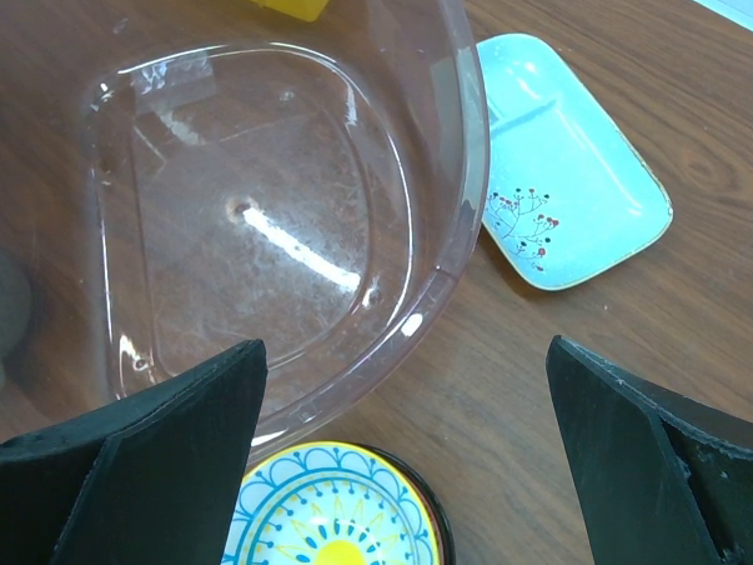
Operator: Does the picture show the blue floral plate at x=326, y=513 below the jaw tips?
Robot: yes
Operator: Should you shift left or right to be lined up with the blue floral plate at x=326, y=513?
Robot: left
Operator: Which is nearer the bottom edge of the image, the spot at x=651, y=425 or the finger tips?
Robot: the spot at x=651, y=425
